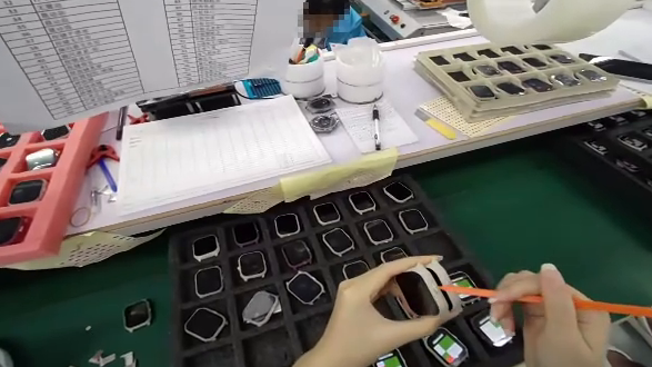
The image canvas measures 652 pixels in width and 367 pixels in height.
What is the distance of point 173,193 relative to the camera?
0.524m

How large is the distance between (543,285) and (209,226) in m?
0.520

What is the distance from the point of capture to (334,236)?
62.3 cm

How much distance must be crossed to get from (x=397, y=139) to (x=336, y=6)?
0.690 meters

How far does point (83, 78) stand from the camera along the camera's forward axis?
22.0 centimetres

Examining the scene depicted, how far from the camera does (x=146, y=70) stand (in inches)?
9.71

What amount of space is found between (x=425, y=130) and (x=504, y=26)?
0.316 meters

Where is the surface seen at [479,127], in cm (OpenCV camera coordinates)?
(26.2, -12.6, 58.3)

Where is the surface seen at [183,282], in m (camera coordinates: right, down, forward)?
(-0.208, 0.182, 0.592)

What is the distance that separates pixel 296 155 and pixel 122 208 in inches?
9.92

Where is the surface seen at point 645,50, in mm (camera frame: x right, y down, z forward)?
(730, -392, 705)

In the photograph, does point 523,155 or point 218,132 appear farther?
point 523,155

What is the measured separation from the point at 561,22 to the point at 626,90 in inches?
21.88

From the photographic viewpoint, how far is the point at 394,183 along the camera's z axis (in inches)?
26.69

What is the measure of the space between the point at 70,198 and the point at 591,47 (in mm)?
1068

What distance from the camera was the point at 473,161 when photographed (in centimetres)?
74.1

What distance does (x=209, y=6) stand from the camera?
8.53 inches

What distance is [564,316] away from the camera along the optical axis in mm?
262

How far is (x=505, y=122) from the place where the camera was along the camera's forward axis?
59.0cm
